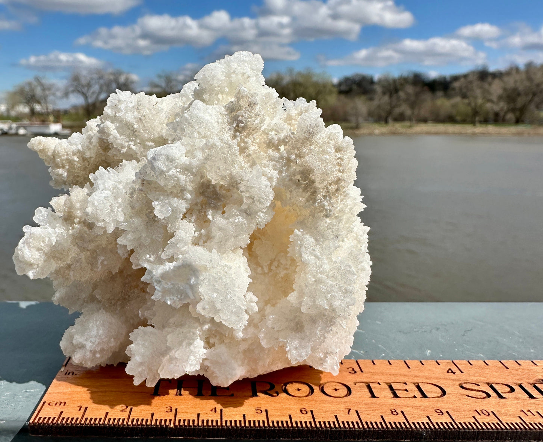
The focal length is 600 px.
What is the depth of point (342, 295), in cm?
14.3
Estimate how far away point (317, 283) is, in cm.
14.3
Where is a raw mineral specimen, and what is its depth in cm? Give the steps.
Position in the image: (203, 231)
Endpoints: (24, 229), (366, 234)
Size in the image = sqrt((366 - 24)^2 + (234 - 229)^2) = 342 px
Real size: about 8.2 cm
Distance from the camera = focal length * real size / size in the image = 600 * 8.2 / 342 = 14.4 cm
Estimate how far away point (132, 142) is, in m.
0.15
